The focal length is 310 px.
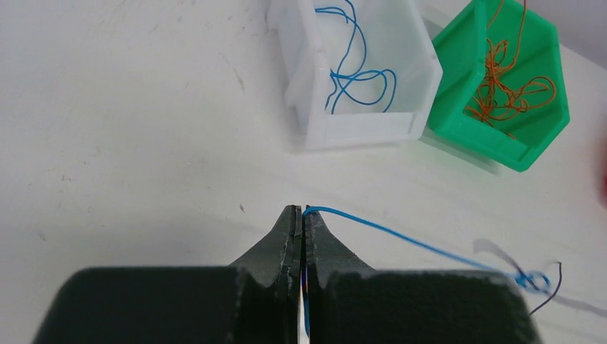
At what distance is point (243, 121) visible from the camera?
0.909 ft

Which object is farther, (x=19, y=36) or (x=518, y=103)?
(x=518, y=103)

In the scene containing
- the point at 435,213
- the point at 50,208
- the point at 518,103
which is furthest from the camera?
the point at 518,103

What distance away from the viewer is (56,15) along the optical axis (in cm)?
25.2

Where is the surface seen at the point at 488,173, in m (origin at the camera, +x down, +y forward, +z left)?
(-0.003, 0.361, -0.212)

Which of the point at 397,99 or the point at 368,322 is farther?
the point at 397,99

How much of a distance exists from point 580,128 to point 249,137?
0.498 metres

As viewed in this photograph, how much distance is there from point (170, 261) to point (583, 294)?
1.426 feet

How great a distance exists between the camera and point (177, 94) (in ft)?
0.869

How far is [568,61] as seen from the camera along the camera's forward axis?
1.699 ft

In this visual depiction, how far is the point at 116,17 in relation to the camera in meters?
0.269

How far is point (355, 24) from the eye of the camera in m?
0.346

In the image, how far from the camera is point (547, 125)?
0.320 metres

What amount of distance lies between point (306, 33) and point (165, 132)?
13.6cm

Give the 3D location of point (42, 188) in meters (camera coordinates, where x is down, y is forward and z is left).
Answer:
(0.009, 0.210, 0.182)

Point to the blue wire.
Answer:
(402, 236)

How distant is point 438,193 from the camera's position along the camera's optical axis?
0.325 meters

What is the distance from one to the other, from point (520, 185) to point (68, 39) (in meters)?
0.485
